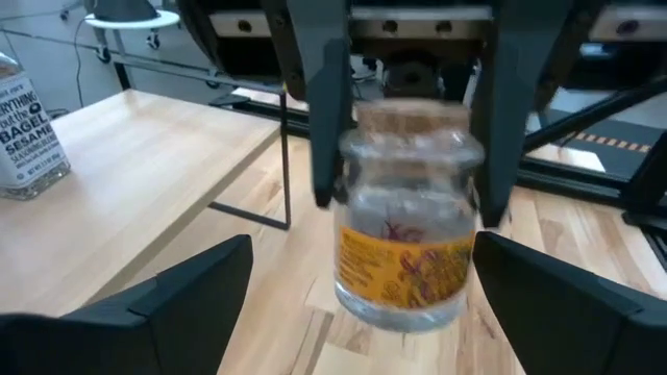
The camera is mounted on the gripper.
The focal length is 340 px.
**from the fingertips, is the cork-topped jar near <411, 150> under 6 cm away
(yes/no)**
Yes.

